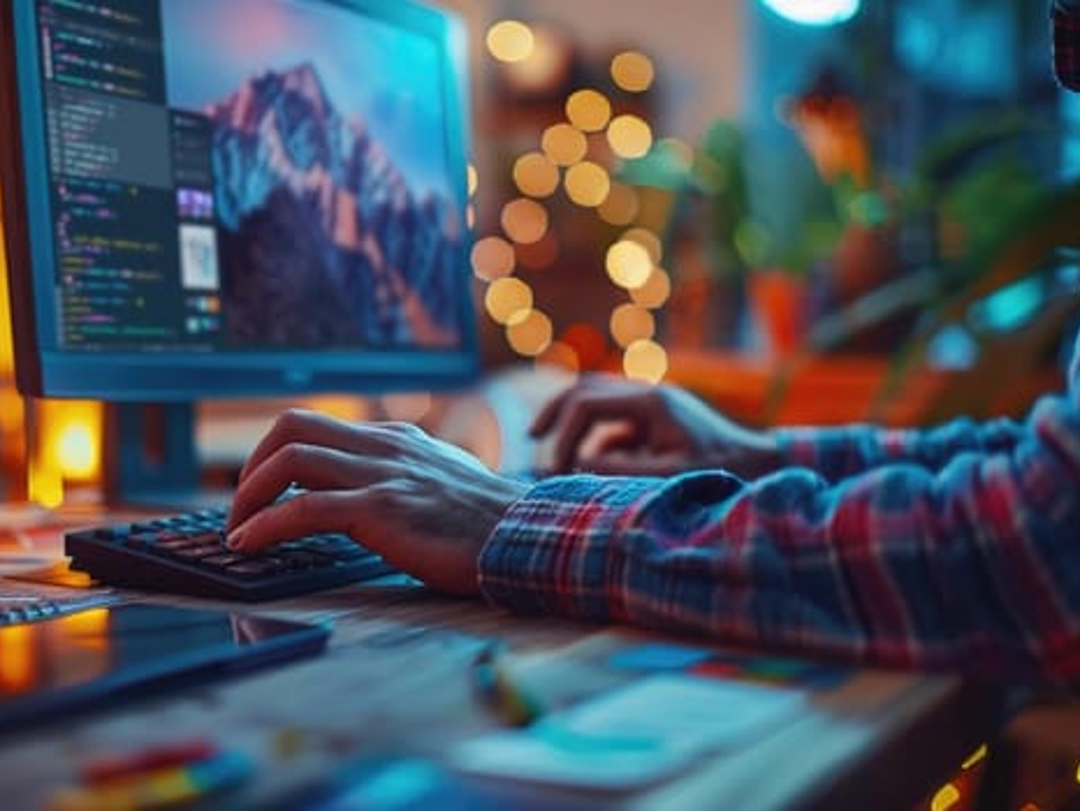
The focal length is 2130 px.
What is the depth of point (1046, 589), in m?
0.904
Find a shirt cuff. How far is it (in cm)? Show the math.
Pixel: (559, 545)
Endpoints: (492, 603), (652, 478)
Size in pixels = sqrt((652 - 492)^2 + (603 - 478)^2) = 203 px
True size: about 9.8 cm
Distance = focal length * true size / size in pixels = 2130 * 9.8 / 203 = 102.8 cm
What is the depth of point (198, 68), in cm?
138.6
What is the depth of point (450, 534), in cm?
106.9
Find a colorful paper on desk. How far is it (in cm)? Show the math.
Pixel: (629, 735)
Endpoints: (453, 763), (800, 698)
Size in pixels = sqrt((800 - 453)^2 + (763 - 698)^2) = 353 px
True size: about 13.5 cm
Distance = focal length * true size / size in pixels = 2130 * 13.5 / 353 = 81.5 cm
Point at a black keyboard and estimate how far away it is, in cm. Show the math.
Pixel: (214, 561)
Endpoints: (66, 550), (392, 571)
Size in pixels = sqrt((392 - 66)^2 + (571 - 550)^2) = 327 px
True size: about 17.0 cm
Distance = focal length * true size / size in pixels = 2130 * 17.0 / 327 = 110.7 cm
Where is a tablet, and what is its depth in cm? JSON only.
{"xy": [10, 673], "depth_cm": 87.5}
